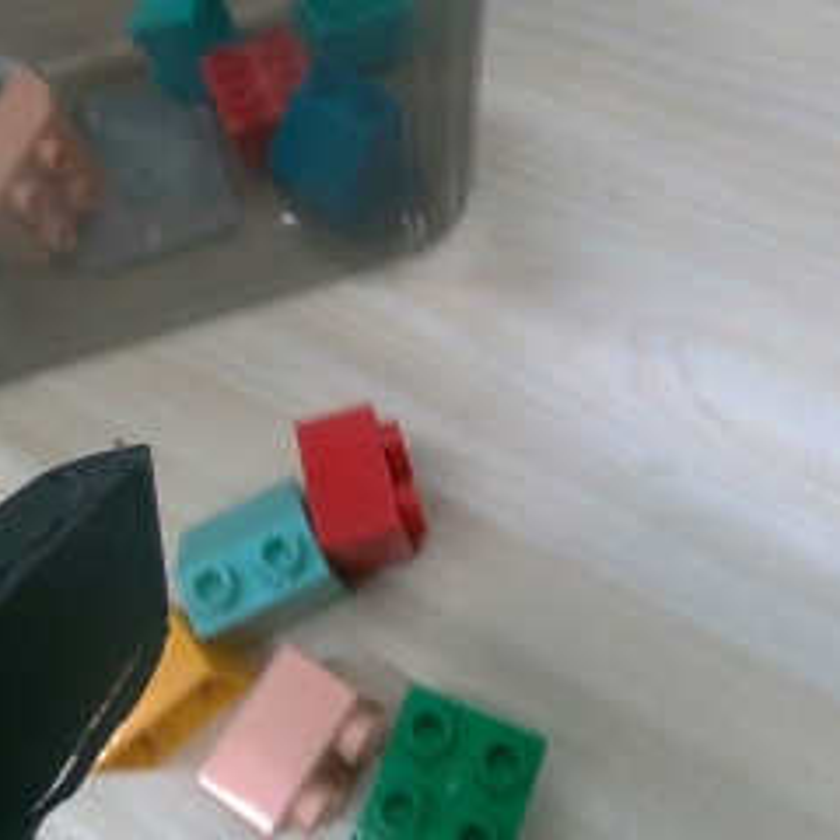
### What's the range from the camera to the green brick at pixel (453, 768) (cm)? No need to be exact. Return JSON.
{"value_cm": 16}

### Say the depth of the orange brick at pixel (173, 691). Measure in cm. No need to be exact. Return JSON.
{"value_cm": 16}

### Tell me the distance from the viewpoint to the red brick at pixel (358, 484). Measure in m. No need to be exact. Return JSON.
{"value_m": 0.17}

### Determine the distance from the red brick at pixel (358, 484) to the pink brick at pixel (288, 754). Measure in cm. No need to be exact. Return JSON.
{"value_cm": 6}

